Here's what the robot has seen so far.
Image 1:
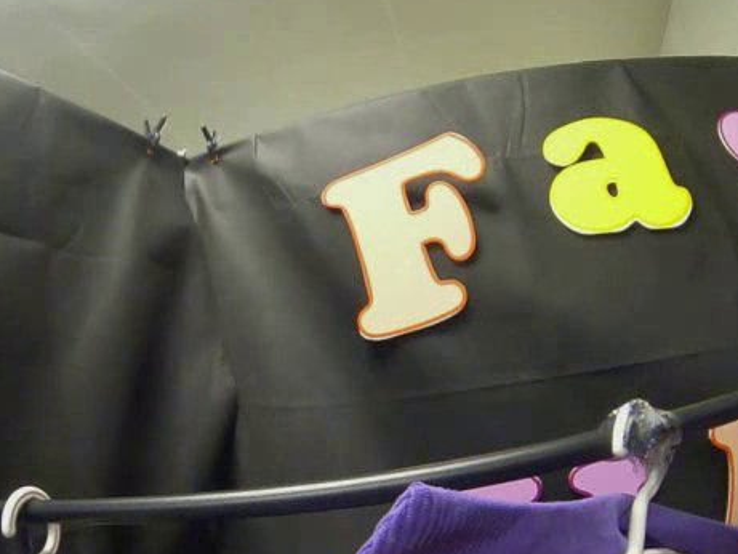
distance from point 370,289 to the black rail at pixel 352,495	0.53 metres
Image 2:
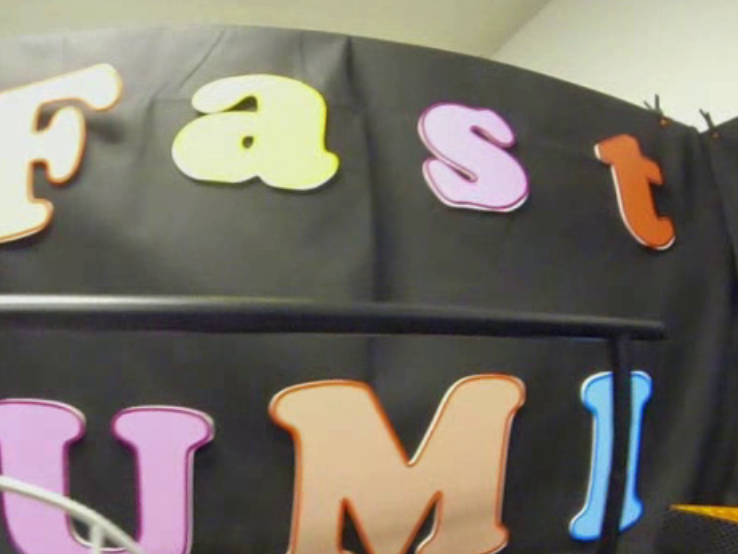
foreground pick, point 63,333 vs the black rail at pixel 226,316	The black rail at pixel 226,316
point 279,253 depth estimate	0.61 metres
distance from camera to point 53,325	0.18 metres
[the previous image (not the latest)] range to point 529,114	0.78 metres
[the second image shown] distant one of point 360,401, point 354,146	Point 354,146
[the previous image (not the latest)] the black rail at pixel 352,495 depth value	0.22 metres
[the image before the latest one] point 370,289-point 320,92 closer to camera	Point 370,289
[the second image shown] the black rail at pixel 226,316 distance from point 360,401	0.37 metres
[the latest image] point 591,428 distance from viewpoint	0.67 metres
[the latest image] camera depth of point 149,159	0.62 metres
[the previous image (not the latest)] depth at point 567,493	0.58 metres
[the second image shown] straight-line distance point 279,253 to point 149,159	0.23 metres
